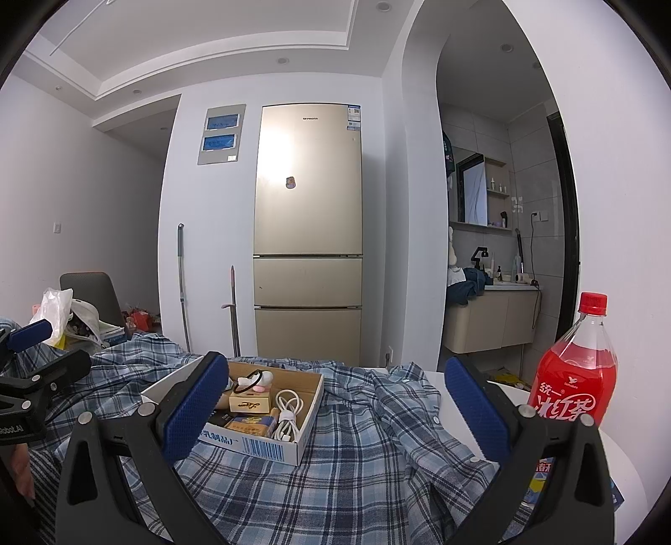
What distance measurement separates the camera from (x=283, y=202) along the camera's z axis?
117.2 centimetres

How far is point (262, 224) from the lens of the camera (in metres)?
1.178

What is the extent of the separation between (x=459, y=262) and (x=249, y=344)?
1.653 meters

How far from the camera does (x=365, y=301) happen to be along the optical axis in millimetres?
1770

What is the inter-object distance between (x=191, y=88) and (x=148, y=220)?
2111 mm

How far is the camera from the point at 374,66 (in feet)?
4.839

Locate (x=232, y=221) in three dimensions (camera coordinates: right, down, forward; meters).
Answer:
(-0.707, -0.401, 1.654)

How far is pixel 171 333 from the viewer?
1.692m

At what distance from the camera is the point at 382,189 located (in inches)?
67.31

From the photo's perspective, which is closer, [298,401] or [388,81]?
[298,401]

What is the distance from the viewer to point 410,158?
126.6cm

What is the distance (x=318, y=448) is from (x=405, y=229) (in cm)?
124.9

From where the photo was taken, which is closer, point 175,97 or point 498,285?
point 498,285

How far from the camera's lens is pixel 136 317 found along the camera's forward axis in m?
2.323

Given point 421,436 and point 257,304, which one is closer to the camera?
point 421,436

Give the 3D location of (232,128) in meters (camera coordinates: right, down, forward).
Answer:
(-0.764, -1.134, 1.581)

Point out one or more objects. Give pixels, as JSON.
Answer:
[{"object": "red drink bottle", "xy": [574, 377]}]

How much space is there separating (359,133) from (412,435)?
129.4cm
